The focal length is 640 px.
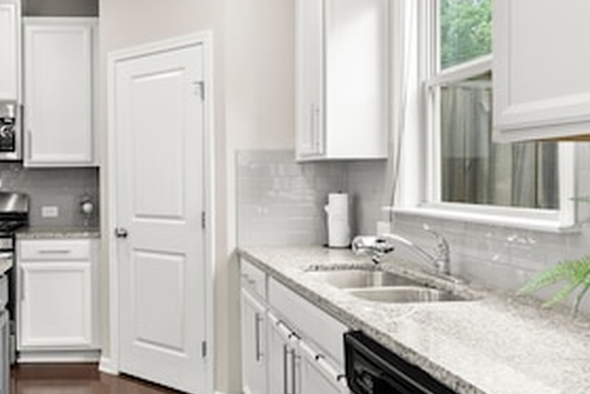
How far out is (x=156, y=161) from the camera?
372 cm

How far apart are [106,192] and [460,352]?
117 inches

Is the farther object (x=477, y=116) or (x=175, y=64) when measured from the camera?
(x=175, y=64)

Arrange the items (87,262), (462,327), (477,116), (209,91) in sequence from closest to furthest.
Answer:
(462,327)
(477,116)
(209,91)
(87,262)

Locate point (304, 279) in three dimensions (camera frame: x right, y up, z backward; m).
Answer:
(0.02, -0.30, -2.42)

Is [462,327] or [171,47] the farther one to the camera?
[171,47]

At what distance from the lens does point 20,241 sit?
4005mm

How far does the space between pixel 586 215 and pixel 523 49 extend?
534mm

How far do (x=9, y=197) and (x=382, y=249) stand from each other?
321 centimetres

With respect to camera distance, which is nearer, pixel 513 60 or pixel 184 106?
pixel 513 60

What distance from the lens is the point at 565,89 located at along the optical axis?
60.9 inches

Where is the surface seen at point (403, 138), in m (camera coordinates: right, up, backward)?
(0.46, 0.27, -3.06)

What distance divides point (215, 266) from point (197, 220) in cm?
28

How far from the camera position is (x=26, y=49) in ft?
13.9

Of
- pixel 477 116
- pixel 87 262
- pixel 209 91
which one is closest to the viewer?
pixel 477 116

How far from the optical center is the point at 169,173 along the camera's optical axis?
3668mm

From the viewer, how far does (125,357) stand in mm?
3921

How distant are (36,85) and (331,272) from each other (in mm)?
2675

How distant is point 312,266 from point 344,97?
83 cm

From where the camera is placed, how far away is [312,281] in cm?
240

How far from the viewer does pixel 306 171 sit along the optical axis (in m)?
3.63

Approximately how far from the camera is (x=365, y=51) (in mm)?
3128

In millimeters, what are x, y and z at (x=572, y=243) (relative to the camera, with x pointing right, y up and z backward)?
(743, -127, -2018)
